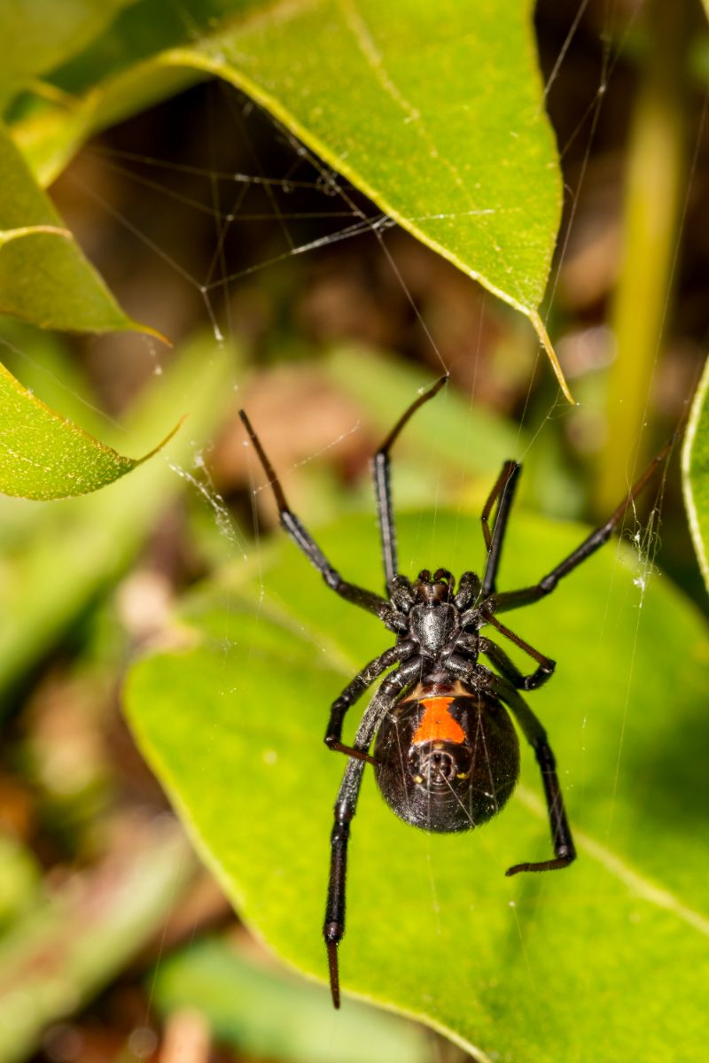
camera depth of the black widow spider located at (439, 686): 7 cm.
the black widow spider located at (439, 686) estimated length: 3 cm.
